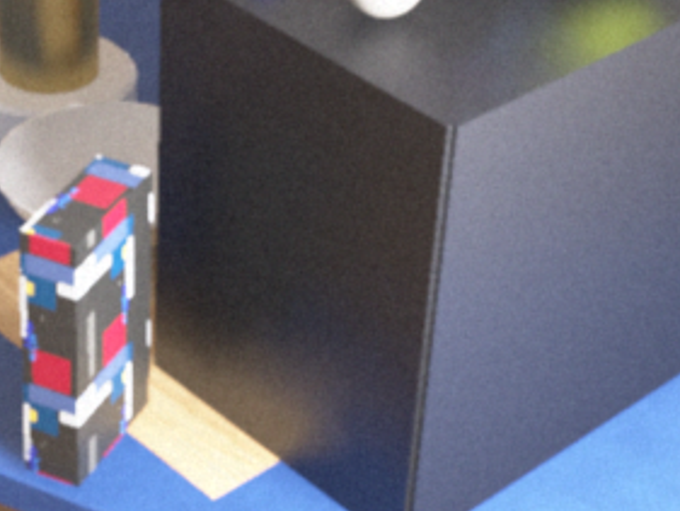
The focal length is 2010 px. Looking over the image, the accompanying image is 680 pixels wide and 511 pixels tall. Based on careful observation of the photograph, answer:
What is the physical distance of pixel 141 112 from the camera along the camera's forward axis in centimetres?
151.2

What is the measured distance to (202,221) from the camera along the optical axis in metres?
1.233

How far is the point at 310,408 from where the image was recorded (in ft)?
4.006

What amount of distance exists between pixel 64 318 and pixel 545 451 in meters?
0.323

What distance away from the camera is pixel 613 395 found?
1308 mm

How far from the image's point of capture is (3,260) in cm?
142.3

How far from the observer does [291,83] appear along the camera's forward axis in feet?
3.666

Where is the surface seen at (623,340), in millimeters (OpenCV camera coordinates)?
(181, 54, 1281)

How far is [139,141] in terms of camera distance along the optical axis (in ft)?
4.967

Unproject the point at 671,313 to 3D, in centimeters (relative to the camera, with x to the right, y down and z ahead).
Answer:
(21.7, 3.8, 131.3)

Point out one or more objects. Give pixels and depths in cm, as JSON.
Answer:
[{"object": "box", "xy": [85, 318], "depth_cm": 117.2}]

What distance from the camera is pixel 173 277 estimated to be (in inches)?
50.39
